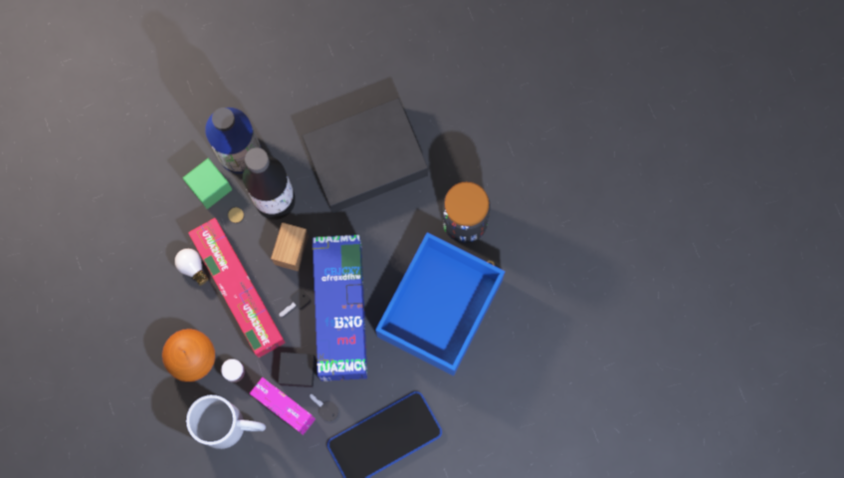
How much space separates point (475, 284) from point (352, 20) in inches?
17.58

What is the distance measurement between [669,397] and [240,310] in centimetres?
62.6

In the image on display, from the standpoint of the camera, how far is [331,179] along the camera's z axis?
208.3 cm

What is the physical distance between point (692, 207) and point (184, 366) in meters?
0.772

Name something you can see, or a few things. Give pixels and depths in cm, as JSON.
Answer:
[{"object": "block", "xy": [290, 247], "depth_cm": 206.4}, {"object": "mug", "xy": [218, 422], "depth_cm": 205.5}]

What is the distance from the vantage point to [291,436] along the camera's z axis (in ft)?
6.738

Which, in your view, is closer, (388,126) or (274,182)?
(274,182)

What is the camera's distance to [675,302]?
2.090 m

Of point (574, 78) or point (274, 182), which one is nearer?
point (274, 182)

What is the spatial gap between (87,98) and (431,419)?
707 mm

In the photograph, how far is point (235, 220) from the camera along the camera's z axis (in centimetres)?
211.8

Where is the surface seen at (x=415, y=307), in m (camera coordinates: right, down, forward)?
(-0.009, 0.099, 2.088)

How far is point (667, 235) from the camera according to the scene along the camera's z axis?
2.111 m

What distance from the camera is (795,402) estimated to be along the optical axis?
2.058m

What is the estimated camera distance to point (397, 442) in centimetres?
204.3

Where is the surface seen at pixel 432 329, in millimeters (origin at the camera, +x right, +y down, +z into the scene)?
(15, 130, 2081)

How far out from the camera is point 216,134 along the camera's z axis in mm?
1995
